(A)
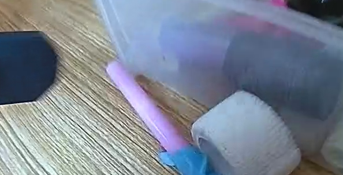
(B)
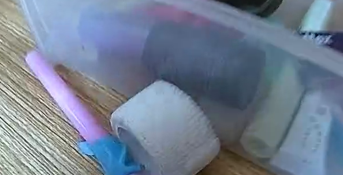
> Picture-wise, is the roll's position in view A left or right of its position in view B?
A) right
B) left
A) right
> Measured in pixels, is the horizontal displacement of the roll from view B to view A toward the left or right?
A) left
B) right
B) right
